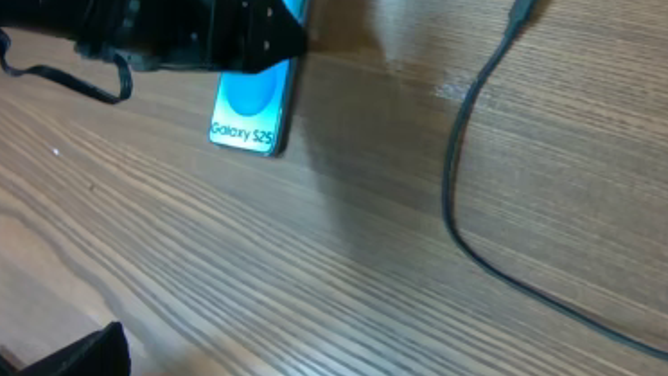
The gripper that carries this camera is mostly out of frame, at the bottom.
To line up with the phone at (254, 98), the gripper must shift left.
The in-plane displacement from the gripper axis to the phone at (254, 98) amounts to 11.7 centimeters to the left and 7.4 centimeters down.
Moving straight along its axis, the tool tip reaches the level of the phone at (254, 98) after 33.4 centimeters.
